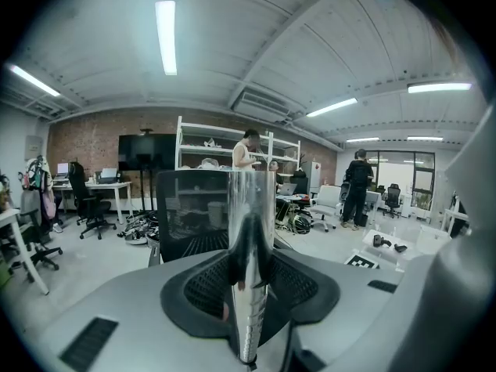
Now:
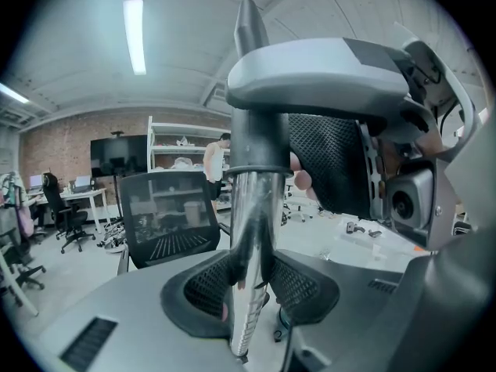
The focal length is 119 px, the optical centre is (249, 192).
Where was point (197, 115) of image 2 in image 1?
[224, 118]
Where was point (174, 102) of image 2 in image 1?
[203, 104]
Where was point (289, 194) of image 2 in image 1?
[313, 202]
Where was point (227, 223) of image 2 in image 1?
hidden
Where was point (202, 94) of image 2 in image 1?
[230, 97]
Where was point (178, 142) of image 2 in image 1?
[206, 143]
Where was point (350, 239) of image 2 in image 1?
[376, 252]
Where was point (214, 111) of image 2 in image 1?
[242, 115]
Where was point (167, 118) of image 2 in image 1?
[195, 119]
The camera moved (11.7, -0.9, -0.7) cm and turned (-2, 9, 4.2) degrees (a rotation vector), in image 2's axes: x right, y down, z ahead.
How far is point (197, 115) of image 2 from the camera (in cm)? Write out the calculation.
Match in image 1: (224, 118)
Lens distortion: too large to triangulate
Estimated depth ≈ 273.1 cm
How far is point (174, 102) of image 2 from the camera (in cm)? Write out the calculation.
Match in image 1: (203, 104)
Lens distortion: too large to triangulate
Estimated depth ≈ 223.6 cm
